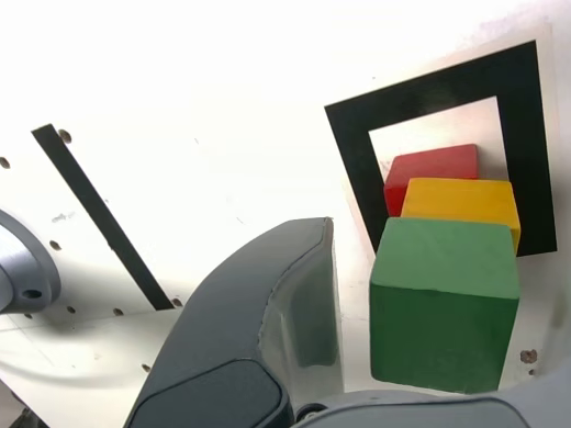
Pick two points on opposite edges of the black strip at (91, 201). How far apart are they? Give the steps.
True size ≈ 14.9 cm
Endpoints: (40, 127), (164, 308)
Size in the image = √((164 - 40)² + (308 - 127)²) = 219 px
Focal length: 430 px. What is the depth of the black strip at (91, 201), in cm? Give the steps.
Distance from the camera = focal length × true size / size in the image = 430 × 14.9 / 219 = 29.3 cm
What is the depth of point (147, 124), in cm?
24.7
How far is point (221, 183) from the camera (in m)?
0.257
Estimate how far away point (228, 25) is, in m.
0.205
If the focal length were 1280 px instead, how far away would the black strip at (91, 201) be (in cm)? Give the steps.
Distance from the camera = focal length × true size / size in the image = 1280 × 14.9 / 219 = 87.1 cm
